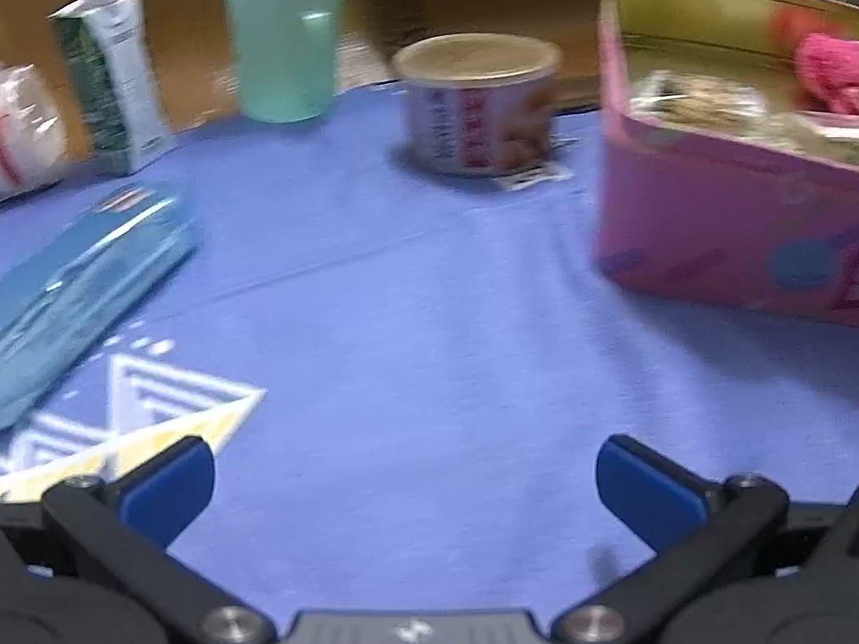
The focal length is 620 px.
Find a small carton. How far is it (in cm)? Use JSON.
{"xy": [111, 80], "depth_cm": 34.1}
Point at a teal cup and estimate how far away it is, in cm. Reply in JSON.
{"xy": [282, 38], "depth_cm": 36.1}
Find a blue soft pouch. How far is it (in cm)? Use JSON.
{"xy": [69, 301], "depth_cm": 22.2}
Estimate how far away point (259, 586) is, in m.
0.150
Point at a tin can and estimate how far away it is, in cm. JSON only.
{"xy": [480, 104], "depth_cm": 28.6}
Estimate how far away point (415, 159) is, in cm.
32.6
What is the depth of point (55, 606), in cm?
5.5
